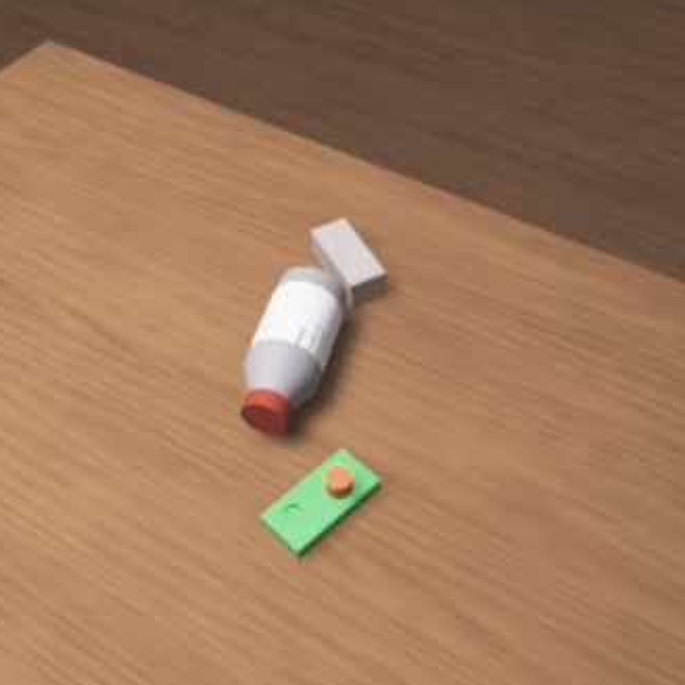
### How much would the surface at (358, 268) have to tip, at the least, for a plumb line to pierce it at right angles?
1°

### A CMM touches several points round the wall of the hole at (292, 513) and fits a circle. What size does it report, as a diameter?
0.5 inches

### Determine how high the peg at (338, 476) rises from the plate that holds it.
0.5 inches

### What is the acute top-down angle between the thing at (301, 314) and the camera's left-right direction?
75°

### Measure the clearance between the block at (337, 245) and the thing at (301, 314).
0.5 inches

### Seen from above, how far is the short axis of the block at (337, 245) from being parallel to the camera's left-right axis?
23°

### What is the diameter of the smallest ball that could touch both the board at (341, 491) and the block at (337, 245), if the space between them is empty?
5.0 inches

